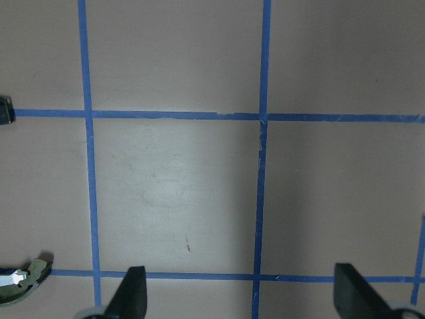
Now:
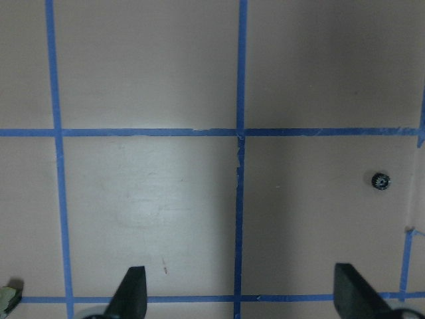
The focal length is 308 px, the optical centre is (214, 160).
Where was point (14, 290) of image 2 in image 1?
[45, 262]
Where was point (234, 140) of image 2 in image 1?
[256, 124]
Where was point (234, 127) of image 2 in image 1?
[257, 111]
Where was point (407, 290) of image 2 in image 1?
[422, 275]
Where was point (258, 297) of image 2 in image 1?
[277, 277]
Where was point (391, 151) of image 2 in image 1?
[410, 138]
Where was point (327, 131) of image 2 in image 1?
[348, 117]
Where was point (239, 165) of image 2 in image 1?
[261, 149]
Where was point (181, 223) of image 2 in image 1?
[204, 203]
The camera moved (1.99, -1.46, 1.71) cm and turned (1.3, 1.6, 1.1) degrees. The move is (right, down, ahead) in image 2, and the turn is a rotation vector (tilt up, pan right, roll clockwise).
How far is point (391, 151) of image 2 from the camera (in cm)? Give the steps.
Match in image 1: (410, 138)
Lens distortion: small
With the camera's turn undone = (410, 138) rotated by (-1.3, -1.6, -1.1) degrees = (397, 142)
Shift in y = 142 - 151 = -9 px, too small to triangulate
Depth ≈ 41.4 cm
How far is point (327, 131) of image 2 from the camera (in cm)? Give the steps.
Match in image 1: (348, 117)
Lens distortion: small
With the camera's turn undone = (348, 117) rotated by (-1.3, -1.6, -1.1) degrees = (337, 122)
Shift in x = 337 - 327 = 10 px
Pixels from centre = 337 - 214 = 123 px
Depth = (focal length · move right - pixels from centre · move ahead) / shift = (308 · 1.99 - 123 · 1.71) / 10 = (612.92 - 210.33) / 10 = 402.59 / 10 = 40.3 cm
